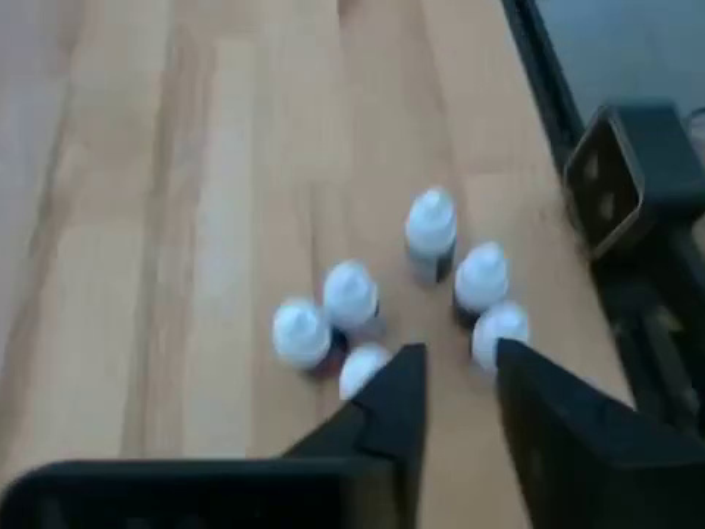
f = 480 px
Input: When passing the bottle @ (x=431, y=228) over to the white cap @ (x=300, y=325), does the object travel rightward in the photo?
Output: no
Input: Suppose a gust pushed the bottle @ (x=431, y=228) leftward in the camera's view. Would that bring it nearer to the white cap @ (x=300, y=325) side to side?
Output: yes
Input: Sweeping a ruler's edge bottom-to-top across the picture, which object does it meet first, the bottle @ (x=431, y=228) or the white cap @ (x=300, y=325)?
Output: the white cap
